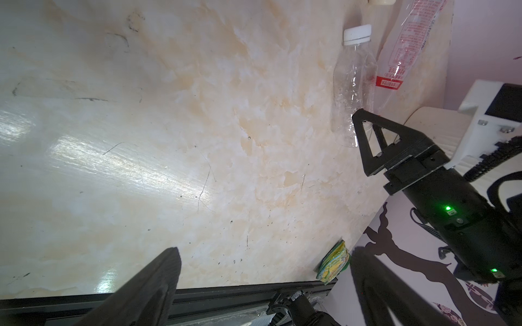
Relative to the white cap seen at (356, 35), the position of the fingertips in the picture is lower.
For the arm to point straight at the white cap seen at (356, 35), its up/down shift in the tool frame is 111 millimeters up.
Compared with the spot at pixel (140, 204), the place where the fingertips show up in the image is lower.
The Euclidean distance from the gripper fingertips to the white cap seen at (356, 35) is 268 millimeters.
